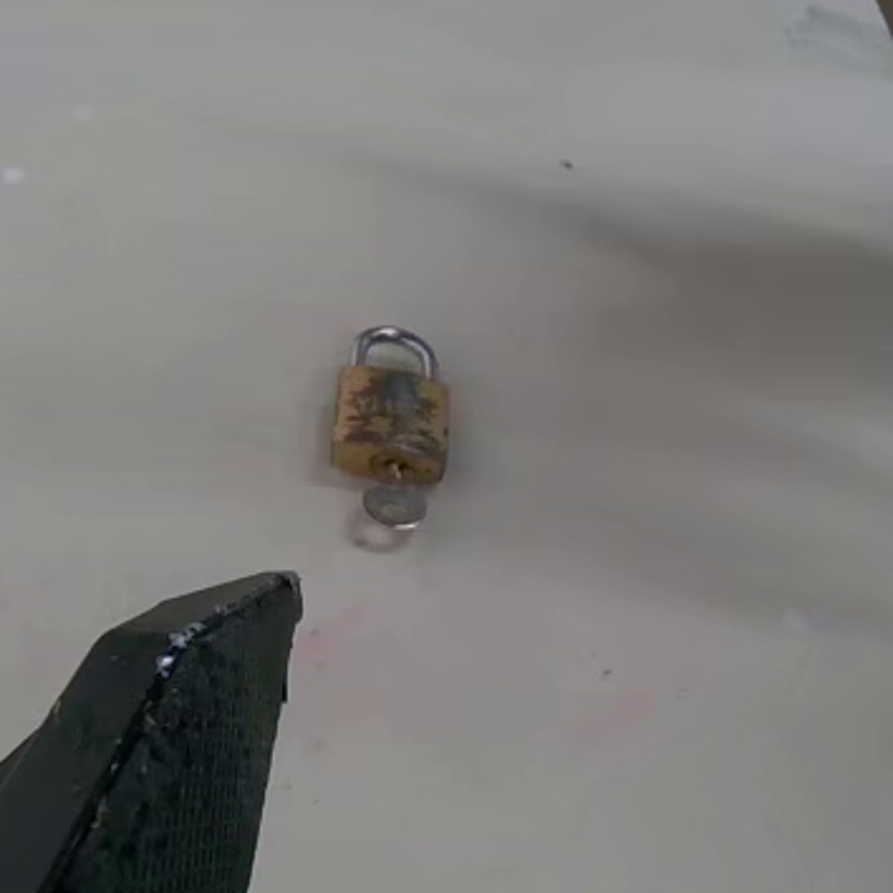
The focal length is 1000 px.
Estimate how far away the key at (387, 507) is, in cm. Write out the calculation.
True size ≈ 1.2 cm
Opposite edges: (364, 507), (427, 507)
Apparent size = 427 - 364 = 63 px
Depth = focal length · true size / apparent size = 1000 · 1.2 / 63 = 19.0 cm
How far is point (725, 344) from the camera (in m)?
0.251
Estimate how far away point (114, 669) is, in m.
0.073
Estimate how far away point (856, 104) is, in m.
0.385
